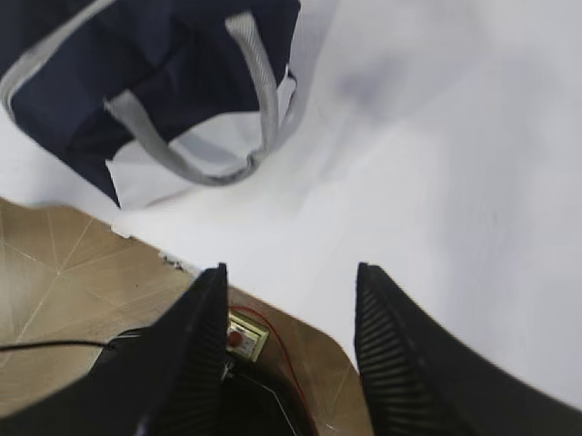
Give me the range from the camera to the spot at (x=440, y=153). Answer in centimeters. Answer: 45.5 cm.
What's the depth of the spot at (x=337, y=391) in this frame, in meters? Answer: 1.135 m.
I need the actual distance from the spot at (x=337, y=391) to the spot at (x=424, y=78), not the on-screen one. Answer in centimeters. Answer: 89.8 cm.
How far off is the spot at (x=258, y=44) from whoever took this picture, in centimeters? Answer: 31.7 cm.
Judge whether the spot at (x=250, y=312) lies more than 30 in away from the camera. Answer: Yes.
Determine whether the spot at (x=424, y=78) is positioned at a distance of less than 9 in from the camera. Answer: No.
